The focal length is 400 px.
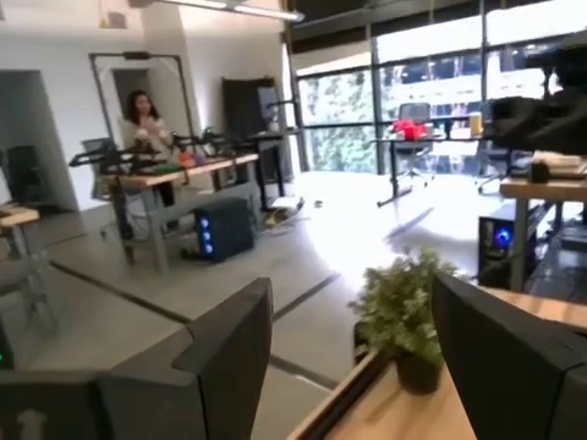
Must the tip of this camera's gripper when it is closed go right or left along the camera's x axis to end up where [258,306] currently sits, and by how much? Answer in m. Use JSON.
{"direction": "left", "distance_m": 0.023}

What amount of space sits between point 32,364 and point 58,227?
10.911ft

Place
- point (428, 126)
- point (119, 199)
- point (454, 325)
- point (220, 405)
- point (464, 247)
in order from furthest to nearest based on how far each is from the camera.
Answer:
point (428, 126), point (119, 199), point (464, 247), point (454, 325), point (220, 405)

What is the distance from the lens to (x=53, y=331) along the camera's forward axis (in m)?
2.62

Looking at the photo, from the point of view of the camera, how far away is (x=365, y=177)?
17.297 ft

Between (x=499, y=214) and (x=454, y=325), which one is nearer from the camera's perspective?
(x=454, y=325)

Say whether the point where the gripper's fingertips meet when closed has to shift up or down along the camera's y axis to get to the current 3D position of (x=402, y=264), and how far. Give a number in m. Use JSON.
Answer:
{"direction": "down", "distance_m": 0.044}

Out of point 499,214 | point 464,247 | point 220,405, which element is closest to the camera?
point 220,405

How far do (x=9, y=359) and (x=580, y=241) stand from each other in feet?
11.10

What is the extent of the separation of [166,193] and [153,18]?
113.52 inches

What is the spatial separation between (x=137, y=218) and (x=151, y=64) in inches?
91.51

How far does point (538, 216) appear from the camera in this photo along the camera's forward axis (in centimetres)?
228.1

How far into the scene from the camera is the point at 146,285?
124.87 inches

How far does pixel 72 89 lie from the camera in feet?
16.45

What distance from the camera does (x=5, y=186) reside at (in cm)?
497.5

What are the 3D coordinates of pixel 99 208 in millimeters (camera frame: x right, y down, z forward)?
(-2648, -157, 5552)

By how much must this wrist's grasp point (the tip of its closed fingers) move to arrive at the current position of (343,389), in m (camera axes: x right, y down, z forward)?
(0.062, 0.245, 0.505)

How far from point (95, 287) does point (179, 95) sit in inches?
100.77

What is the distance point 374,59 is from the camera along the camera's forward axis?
4.96 metres

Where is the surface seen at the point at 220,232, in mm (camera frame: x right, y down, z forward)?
(-617, 111, 3429)

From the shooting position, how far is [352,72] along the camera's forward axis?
510.3cm

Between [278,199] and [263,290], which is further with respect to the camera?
[278,199]

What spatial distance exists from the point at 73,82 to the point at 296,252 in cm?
370.3

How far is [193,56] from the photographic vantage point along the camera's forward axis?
4.89 metres

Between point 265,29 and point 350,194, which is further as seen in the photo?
point 265,29

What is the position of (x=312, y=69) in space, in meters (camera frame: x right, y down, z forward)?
(0.264, -2.056, 5.414)

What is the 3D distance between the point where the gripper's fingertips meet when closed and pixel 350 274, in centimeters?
289.0
